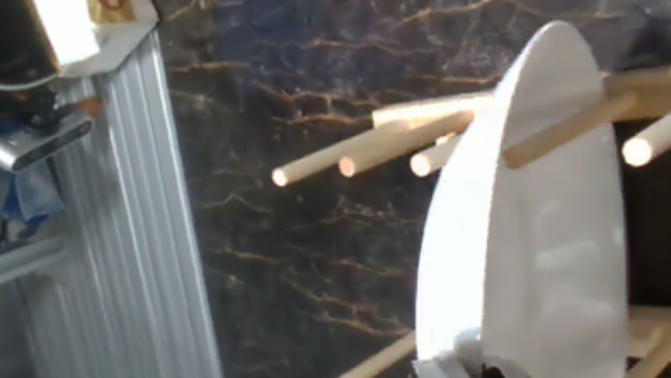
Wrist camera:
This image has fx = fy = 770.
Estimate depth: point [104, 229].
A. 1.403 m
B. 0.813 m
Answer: B
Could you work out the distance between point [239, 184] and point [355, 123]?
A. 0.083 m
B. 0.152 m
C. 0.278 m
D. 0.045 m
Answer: B
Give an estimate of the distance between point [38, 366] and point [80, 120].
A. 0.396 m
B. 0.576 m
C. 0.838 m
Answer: B
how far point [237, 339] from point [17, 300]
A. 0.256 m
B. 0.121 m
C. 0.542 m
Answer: C
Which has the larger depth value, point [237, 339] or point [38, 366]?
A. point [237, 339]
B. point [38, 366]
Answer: B
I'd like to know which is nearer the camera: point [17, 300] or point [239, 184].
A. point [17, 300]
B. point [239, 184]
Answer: B
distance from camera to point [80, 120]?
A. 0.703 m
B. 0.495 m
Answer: A
